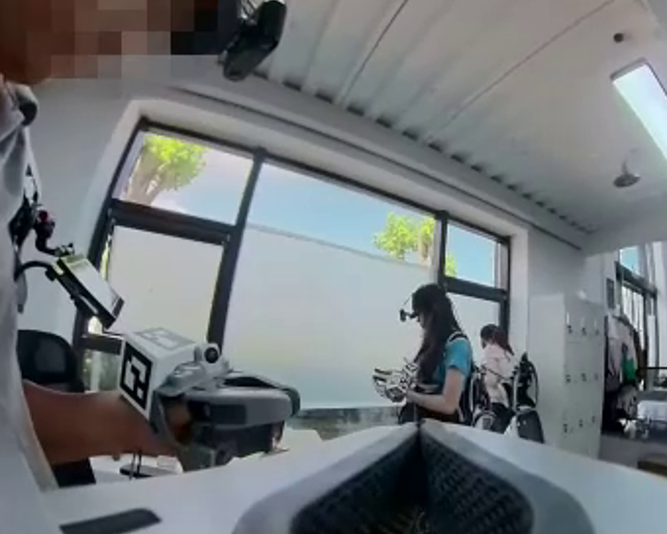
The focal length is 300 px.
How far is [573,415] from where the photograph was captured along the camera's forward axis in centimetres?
182.3

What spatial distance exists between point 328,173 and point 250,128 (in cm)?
67.7

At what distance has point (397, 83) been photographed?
1.68 m

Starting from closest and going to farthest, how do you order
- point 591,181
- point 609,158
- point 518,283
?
point 609,158 < point 591,181 < point 518,283

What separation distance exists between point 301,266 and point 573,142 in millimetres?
2232

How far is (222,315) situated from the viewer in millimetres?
1963

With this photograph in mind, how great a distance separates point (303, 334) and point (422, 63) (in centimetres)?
191.7

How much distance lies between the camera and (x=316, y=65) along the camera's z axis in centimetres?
169.0

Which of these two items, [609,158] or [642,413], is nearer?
[609,158]

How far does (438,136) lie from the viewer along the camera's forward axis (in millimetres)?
2041

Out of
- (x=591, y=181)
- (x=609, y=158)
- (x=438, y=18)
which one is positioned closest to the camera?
(x=438, y=18)

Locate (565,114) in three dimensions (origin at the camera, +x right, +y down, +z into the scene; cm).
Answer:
(144.1, -104.3, 142.0)

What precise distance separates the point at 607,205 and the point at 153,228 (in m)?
3.91

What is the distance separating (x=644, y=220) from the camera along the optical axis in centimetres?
200.5

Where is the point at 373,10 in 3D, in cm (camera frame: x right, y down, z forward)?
(11.8, -129.3, 124.6)

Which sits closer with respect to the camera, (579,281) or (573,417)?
(573,417)

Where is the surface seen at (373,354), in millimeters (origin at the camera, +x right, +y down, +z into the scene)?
(297, 688, 2277)

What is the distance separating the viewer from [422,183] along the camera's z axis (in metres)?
2.24

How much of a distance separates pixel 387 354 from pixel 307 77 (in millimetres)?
2085

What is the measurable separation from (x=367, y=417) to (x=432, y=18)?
262.6cm

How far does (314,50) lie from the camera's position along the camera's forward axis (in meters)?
1.58

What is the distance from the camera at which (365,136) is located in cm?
202.7

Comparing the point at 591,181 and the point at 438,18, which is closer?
the point at 438,18
